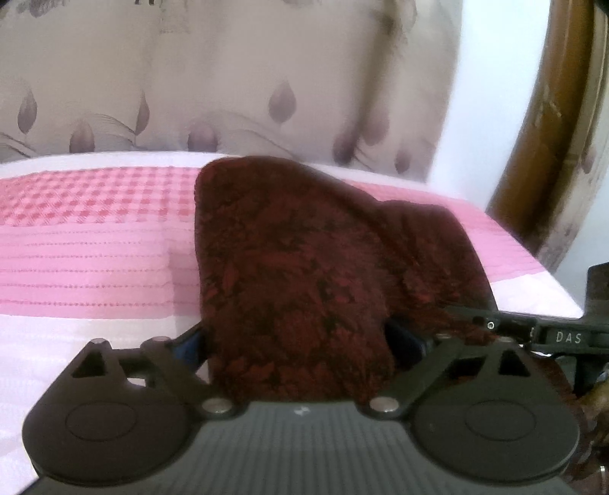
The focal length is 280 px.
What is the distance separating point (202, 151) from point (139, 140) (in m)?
0.123

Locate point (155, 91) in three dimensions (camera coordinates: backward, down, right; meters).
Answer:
(-0.382, -0.283, -0.256)

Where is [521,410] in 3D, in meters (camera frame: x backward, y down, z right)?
(-0.044, 0.037, 0.052)

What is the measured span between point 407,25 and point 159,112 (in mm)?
499

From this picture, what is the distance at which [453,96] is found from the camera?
509mm

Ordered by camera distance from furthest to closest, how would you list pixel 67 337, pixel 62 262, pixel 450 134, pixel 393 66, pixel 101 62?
pixel 450 134 → pixel 393 66 → pixel 101 62 → pixel 62 262 → pixel 67 337

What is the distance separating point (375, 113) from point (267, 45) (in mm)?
254

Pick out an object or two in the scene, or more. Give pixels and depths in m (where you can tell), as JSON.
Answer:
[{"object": "dark red patterned cloth", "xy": [297, 266]}, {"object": "leaf-print curtain", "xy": [228, 76], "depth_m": 0.419}]

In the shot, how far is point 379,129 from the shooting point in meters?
0.537

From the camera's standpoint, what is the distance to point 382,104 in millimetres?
503

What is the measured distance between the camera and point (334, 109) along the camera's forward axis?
0.512 m

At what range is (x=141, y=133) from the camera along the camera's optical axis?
0.411 m

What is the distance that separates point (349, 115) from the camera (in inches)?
20.84

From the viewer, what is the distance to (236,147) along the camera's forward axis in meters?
0.498

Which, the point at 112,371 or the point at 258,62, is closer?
the point at 112,371

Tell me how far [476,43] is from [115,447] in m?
0.791

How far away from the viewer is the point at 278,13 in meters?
0.358

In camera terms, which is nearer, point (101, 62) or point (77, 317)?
point (77, 317)
